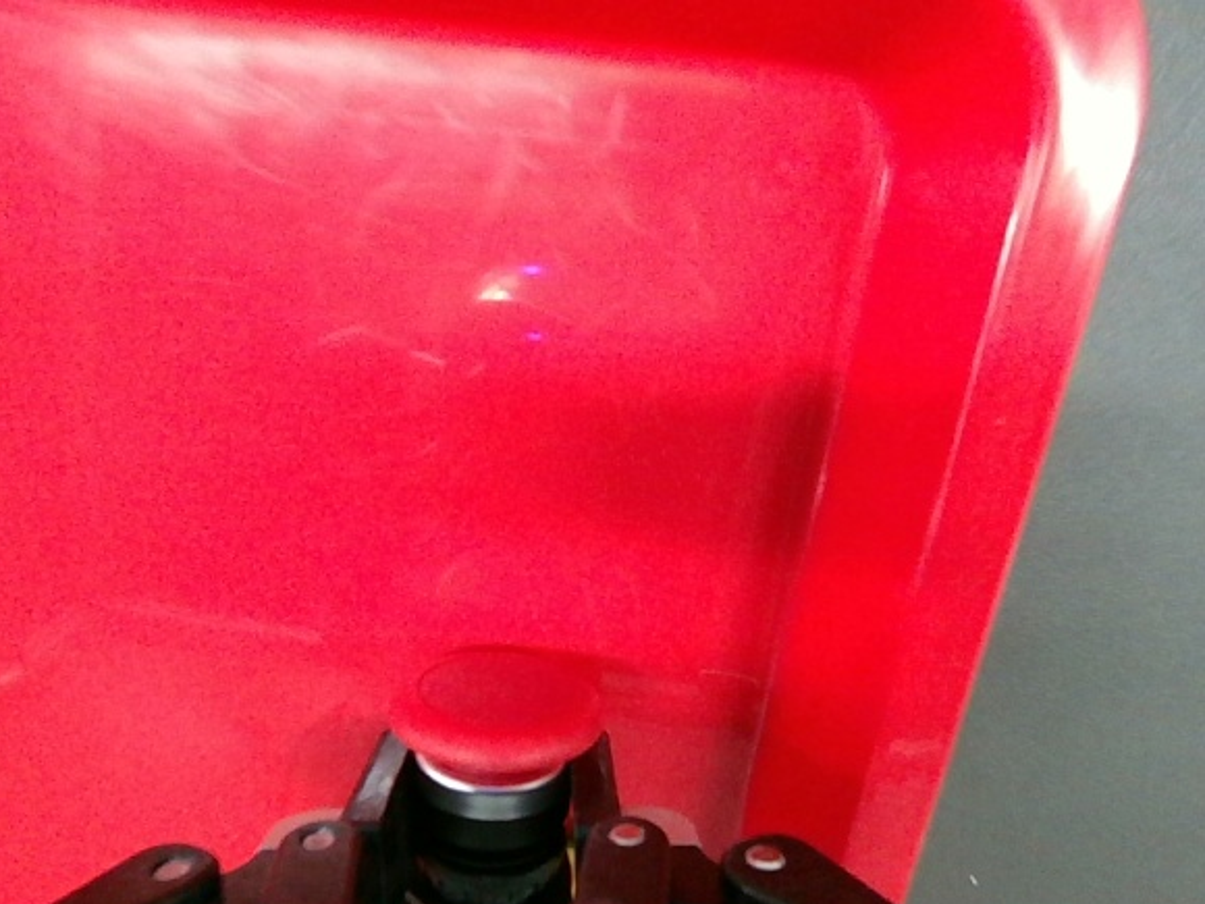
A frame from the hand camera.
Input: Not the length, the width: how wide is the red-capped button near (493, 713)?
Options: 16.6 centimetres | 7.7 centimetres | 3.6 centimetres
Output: 3.6 centimetres
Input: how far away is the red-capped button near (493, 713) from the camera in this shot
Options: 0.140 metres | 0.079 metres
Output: 0.140 metres
